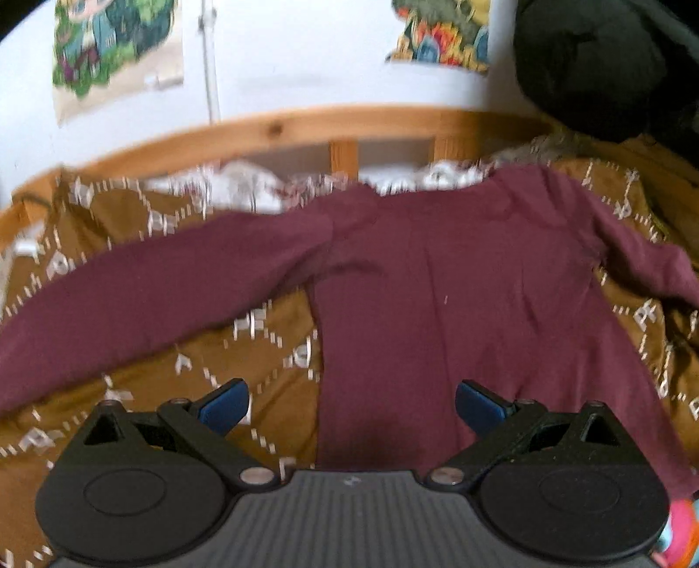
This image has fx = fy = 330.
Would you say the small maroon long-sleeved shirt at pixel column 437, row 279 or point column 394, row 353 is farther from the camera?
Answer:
the small maroon long-sleeved shirt at pixel column 437, row 279
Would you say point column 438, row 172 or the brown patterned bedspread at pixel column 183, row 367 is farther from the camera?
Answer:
point column 438, row 172
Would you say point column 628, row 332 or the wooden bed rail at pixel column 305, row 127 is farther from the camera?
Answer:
the wooden bed rail at pixel column 305, row 127
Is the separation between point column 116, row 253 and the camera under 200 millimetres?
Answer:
nope
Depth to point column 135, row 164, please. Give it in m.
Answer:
0.383 metres
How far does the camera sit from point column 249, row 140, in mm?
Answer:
427 millimetres
